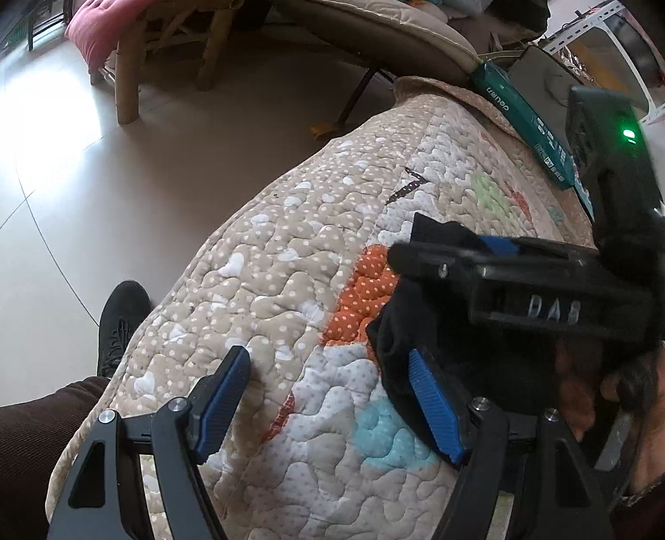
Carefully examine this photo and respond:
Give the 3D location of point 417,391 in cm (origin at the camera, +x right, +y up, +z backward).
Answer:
(3.5, -5.0, -9.9)

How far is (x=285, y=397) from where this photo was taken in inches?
4.47

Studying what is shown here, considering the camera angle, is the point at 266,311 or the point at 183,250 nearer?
the point at 266,311

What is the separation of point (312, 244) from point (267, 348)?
69mm

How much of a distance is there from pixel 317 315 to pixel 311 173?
0.141 meters

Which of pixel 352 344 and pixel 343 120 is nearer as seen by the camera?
pixel 352 344

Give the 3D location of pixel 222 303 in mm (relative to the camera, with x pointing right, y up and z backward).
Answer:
(-62, -19, -141)

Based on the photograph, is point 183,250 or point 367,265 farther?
point 183,250

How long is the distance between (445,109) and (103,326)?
63.0 cm

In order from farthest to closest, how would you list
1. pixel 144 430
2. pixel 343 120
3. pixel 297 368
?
pixel 343 120
pixel 297 368
pixel 144 430

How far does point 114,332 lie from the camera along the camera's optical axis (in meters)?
0.282

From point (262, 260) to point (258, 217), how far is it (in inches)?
1.52

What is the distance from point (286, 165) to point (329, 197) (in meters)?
0.458

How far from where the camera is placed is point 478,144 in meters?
0.325

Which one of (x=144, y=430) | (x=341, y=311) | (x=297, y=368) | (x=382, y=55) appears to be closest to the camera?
(x=144, y=430)

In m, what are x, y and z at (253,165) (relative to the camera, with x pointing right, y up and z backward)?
(-0.178, 0.237, -0.553)

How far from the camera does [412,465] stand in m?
0.117

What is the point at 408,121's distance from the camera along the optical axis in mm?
289

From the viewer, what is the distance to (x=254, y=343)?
0.415 ft

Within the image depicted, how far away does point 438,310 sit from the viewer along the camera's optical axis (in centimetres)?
12.9

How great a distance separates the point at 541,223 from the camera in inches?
14.59

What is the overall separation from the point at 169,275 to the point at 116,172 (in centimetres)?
27.9

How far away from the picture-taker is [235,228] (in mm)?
173
